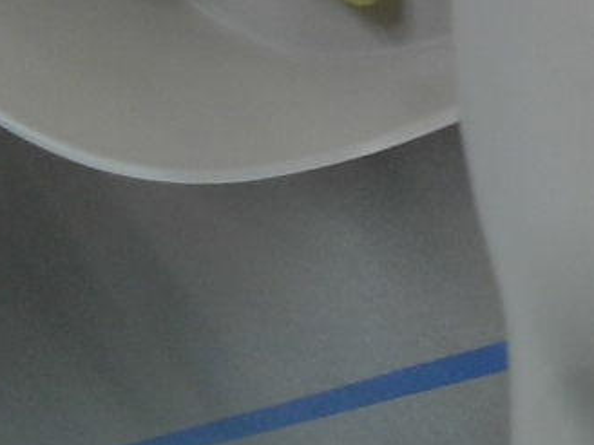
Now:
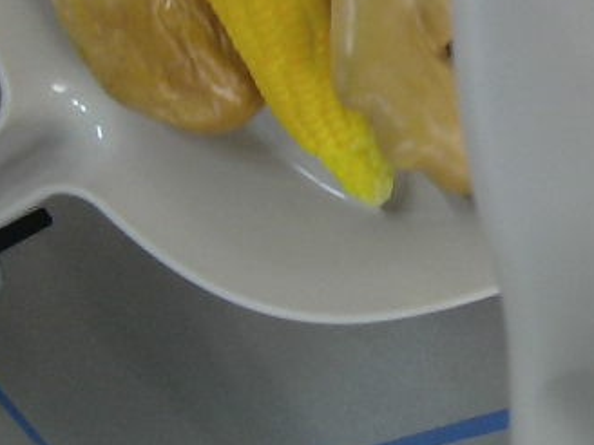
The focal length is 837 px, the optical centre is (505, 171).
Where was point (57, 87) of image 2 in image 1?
out of view
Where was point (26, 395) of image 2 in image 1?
out of view
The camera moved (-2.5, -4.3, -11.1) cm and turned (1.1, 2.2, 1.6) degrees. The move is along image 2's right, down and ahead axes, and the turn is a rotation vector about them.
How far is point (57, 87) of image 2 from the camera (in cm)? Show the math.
Match in image 1: out of view, so can't triangulate
Estimated depth ≈ 28.1 cm
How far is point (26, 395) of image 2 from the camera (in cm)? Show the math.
Match in image 1: out of view, so can't triangulate
Estimated depth ≈ 49.3 cm
